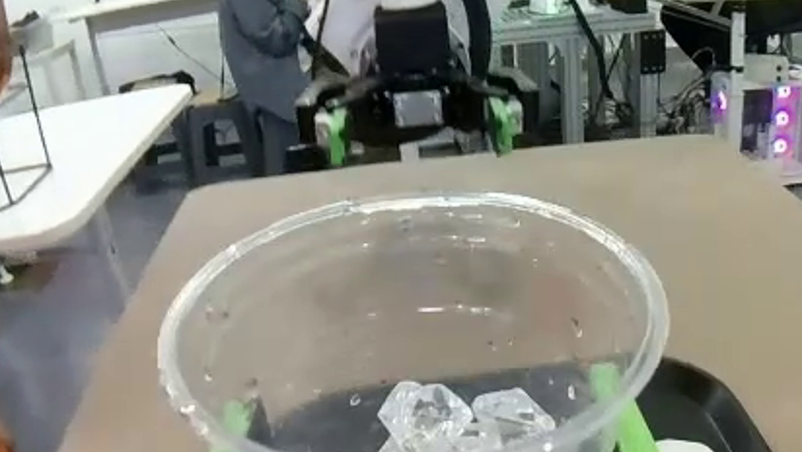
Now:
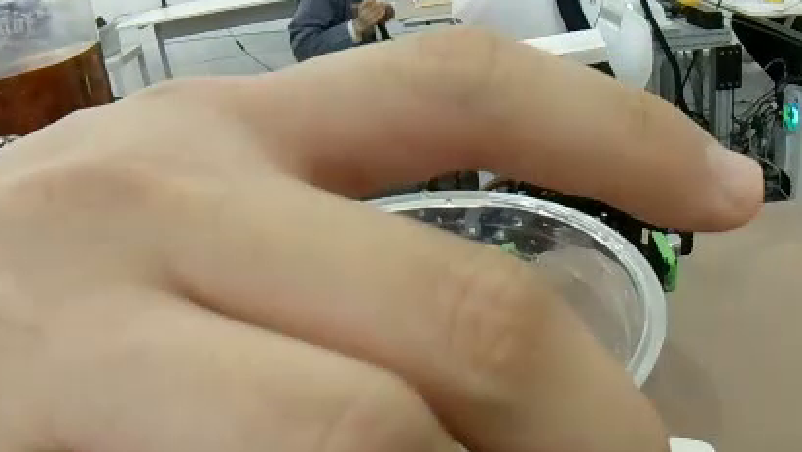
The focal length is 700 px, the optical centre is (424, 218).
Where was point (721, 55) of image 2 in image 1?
[645, 40]
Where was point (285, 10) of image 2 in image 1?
[212, 3]
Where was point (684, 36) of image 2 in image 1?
[606, 20]
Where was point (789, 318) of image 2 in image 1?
[675, 231]
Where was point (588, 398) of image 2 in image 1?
moved
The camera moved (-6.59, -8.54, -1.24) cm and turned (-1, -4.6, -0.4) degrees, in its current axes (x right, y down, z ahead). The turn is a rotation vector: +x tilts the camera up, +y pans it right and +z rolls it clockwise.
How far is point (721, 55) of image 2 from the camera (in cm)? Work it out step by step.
Same point in image 1: (645, 40)
Lens distortion: too large to triangulate
Estimated depth ≈ 213.5 cm
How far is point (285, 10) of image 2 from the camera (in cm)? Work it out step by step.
Same point in image 1: (212, 3)
Lens distortion: too large to triangulate
Estimated depth ≈ 305.3 cm
